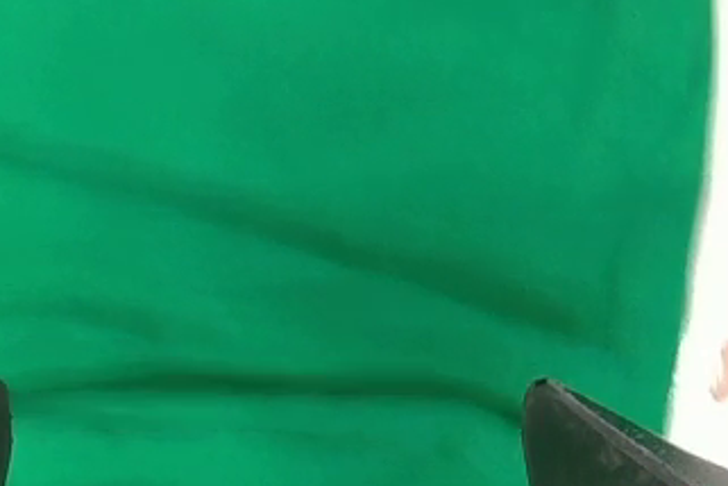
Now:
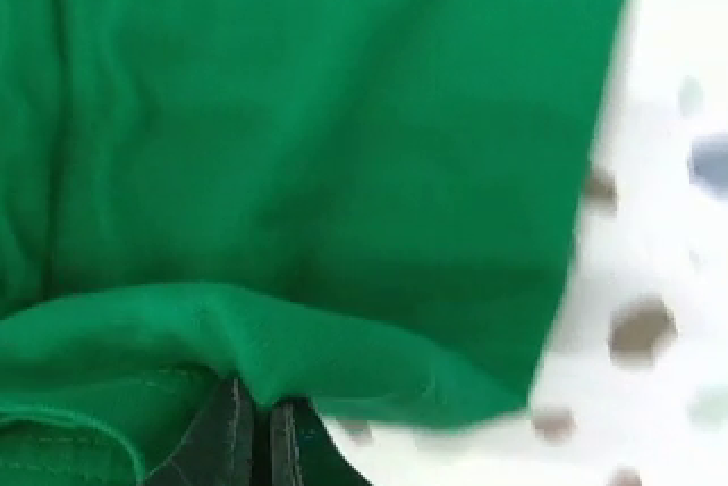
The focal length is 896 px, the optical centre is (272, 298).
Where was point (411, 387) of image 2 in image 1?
moved
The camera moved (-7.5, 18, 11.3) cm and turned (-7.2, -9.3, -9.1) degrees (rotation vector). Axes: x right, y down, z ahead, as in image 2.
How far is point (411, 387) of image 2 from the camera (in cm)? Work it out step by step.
In image 1: it moved, so can't triangulate
Depth by eye ≈ 16.7 cm
